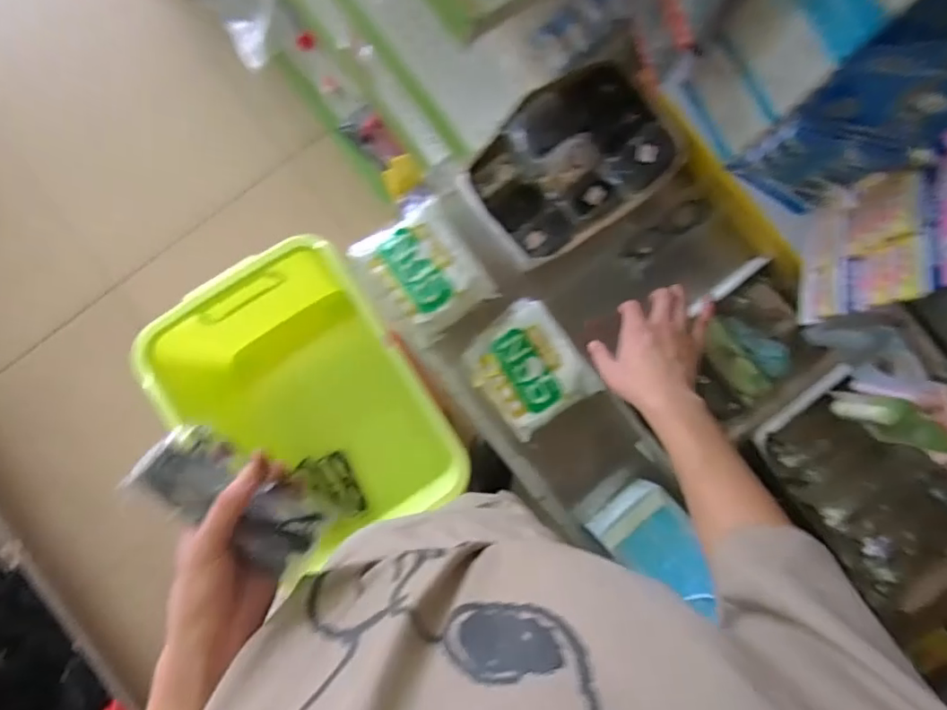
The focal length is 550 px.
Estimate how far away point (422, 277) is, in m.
0.66
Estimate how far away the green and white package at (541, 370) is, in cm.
72.2
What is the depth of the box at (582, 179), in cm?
75.1
